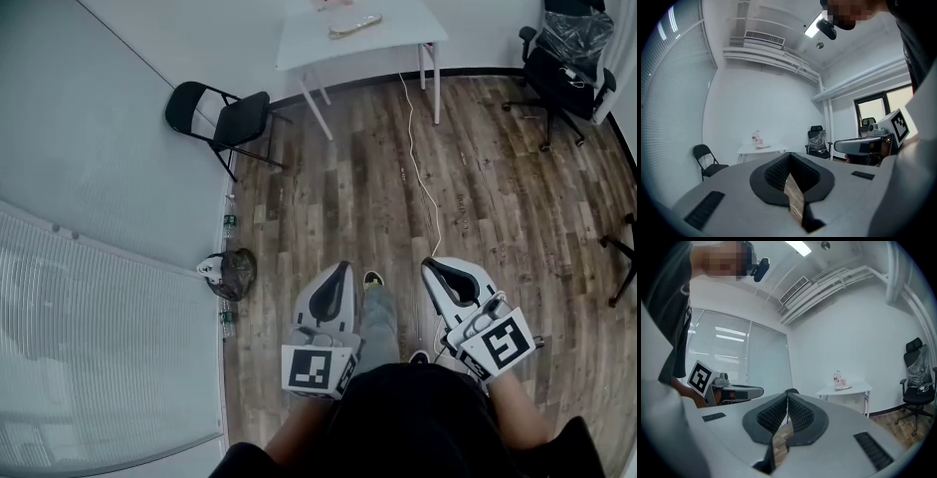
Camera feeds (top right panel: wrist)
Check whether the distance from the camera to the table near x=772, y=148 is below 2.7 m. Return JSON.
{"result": true}
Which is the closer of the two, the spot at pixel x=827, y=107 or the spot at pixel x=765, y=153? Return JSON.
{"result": "spot at pixel x=765, y=153"}
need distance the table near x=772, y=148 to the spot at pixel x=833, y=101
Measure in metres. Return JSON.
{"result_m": 2.27}
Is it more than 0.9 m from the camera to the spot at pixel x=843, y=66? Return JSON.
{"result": true}
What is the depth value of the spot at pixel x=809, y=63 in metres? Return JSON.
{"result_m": 1.96}
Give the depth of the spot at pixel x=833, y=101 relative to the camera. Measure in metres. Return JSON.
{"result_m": 2.07}
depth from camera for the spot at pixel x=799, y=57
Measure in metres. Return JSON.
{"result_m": 1.75}
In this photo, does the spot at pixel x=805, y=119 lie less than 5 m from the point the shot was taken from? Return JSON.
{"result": true}
